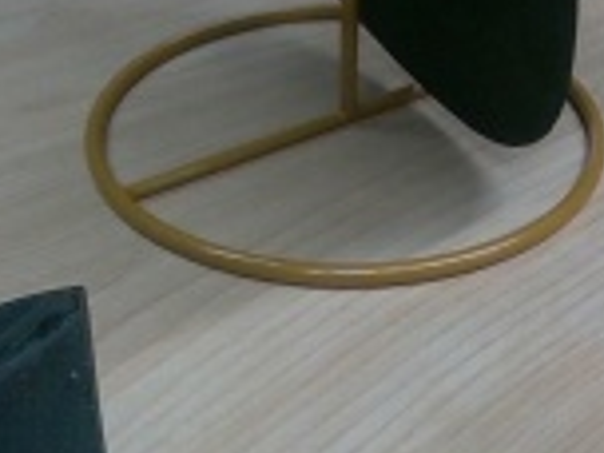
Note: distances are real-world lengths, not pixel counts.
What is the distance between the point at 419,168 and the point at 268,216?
4.9 cm

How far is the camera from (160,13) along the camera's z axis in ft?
1.15

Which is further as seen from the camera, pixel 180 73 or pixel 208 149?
pixel 180 73

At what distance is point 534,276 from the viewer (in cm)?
21.8

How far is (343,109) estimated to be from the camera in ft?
0.92

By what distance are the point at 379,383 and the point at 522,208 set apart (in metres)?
0.08

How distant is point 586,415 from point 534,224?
6.5 cm

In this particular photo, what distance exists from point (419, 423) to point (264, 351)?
0.04m

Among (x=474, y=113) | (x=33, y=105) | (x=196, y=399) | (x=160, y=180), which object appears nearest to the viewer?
(x=196, y=399)

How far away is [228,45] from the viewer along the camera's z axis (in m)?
0.33

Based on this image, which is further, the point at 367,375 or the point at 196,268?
the point at 196,268

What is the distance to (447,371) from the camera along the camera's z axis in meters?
0.19

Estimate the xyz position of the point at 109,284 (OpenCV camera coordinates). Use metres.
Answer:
(-0.047, 0.015, 0.225)

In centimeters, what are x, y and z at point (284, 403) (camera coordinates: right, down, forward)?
(-0.3, 3.9, 18.9)

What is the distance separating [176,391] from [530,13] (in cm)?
11.5

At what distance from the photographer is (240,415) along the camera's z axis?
0.19 metres

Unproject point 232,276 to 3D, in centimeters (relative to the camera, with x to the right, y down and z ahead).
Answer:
(-1.7, 1.3, 22.5)

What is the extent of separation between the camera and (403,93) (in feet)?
0.95

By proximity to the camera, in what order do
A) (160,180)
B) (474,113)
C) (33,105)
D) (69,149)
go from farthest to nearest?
(33,105) > (69,149) > (160,180) > (474,113)

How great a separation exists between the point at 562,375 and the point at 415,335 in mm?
36

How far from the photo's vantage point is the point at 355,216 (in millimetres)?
242

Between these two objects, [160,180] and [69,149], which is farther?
[69,149]

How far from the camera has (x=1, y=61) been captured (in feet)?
1.07
